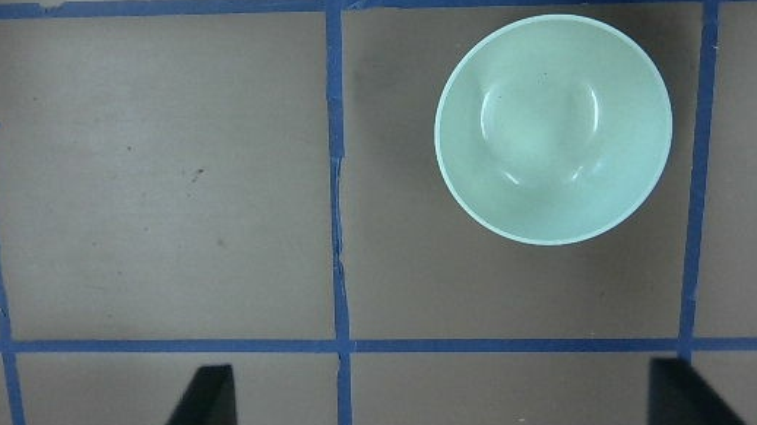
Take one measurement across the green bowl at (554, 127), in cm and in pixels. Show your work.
Physical size ≈ 13.5 cm
Opposite edges: (469, 213), (636, 46)
Size in the image = √((636 − 469)² + (213 − 46)²) = 236 px
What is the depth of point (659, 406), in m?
0.14
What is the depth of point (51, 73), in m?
0.45
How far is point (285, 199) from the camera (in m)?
0.46
